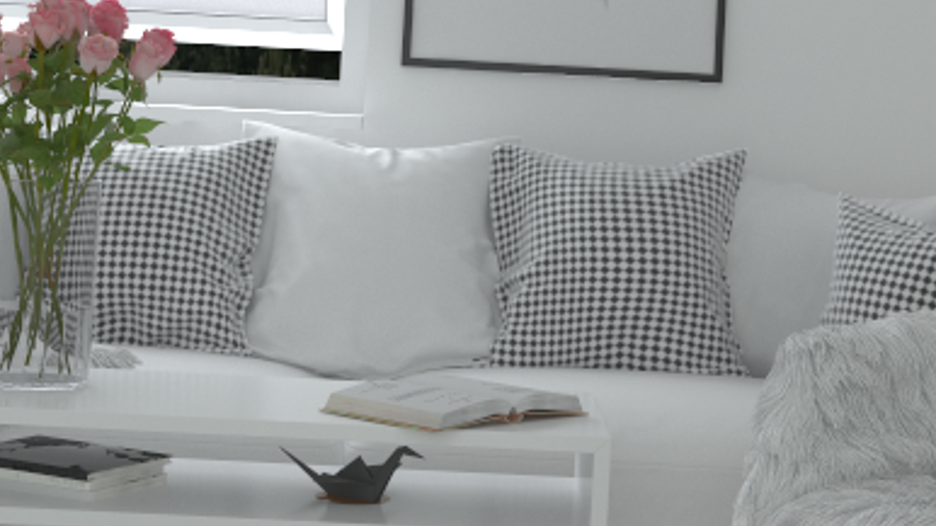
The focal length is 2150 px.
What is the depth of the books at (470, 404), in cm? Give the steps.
Opposite edges: (324, 404), (583, 404)
Real span ≈ 38.3 cm
Apparent span = 583 - 324 = 259 px
Distance = focal length * real span / apparent span = 2150 * 38.3 / 259 = 317.9 cm
